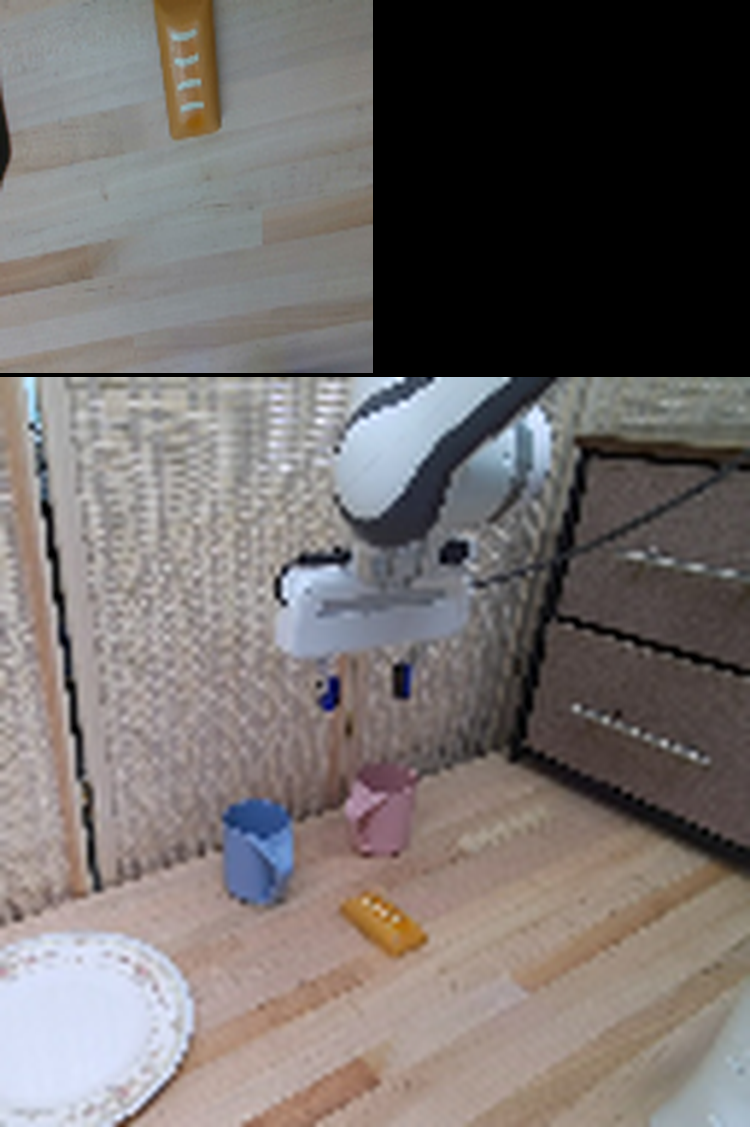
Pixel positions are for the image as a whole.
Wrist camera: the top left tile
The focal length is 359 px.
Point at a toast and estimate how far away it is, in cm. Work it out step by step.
Position in the image: (191, 68)
Endpoints: (165, 70), (216, 63)
Apparent size = sqrt((216 - 165)**2 + (70 - 63)**2) = 51 px
Physical size ~ 4.5 cm
Distance = focal length * physical size / apparent size = 359 * 4.5 / 51 = 31.7 cm
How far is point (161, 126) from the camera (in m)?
0.349
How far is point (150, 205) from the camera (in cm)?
38.3
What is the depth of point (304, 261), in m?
0.411
